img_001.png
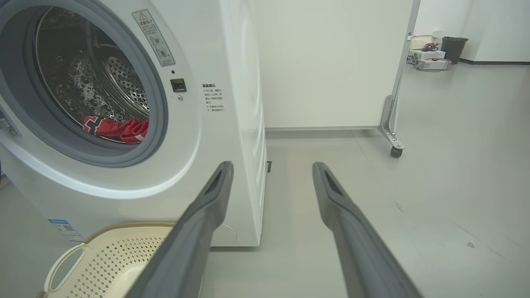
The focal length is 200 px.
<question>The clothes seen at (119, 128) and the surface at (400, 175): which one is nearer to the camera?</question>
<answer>the clothes seen at (119, 128)</answer>
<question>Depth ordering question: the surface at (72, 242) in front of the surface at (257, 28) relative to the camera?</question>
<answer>yes</answer>
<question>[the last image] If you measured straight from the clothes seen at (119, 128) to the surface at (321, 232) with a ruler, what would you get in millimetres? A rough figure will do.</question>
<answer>579 millimeters</answer>
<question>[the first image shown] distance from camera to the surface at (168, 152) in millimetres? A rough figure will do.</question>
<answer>392 millimeters</answer>
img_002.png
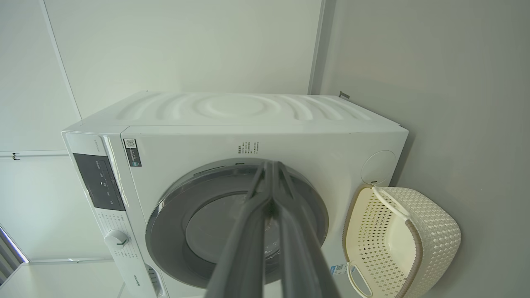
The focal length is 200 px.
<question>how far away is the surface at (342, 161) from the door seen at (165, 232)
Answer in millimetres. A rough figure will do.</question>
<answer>459 millimeters</answer>
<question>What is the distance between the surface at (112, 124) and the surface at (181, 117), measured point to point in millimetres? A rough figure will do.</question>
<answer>146 millimeters</answer>
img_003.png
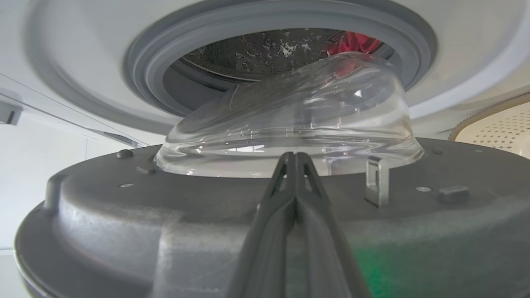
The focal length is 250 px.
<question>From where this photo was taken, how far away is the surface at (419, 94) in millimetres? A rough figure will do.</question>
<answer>286 millimeters</answer>
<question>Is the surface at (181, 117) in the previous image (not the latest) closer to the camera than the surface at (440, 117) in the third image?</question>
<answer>no</answer>
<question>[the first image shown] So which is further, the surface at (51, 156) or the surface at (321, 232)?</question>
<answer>the surface at (321, 232)</answer>
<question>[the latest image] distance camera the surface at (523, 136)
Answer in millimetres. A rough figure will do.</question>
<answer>305 millimeters</answer>
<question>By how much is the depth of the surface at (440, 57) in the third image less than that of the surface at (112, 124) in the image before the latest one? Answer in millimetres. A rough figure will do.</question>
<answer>231 millimeters</answer>
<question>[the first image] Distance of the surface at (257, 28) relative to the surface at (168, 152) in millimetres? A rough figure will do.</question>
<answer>626 millimeters</answer>
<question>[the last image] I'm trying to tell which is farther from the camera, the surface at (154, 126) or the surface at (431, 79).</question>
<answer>the surface at (154, 126)</answer>
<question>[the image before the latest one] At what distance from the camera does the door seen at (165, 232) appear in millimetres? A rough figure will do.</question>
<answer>481 millimeters</answer>
